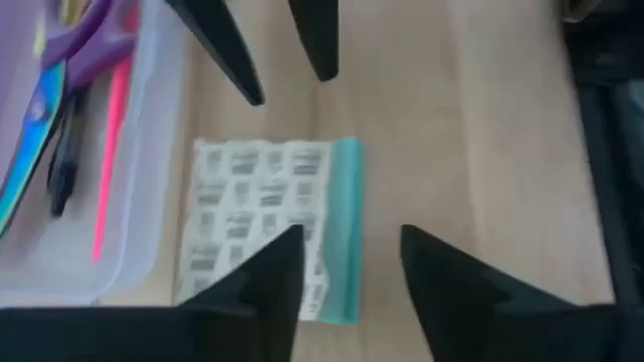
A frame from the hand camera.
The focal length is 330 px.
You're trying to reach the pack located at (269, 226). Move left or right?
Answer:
Left
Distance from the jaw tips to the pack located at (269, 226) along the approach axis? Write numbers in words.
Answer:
Four centimetres
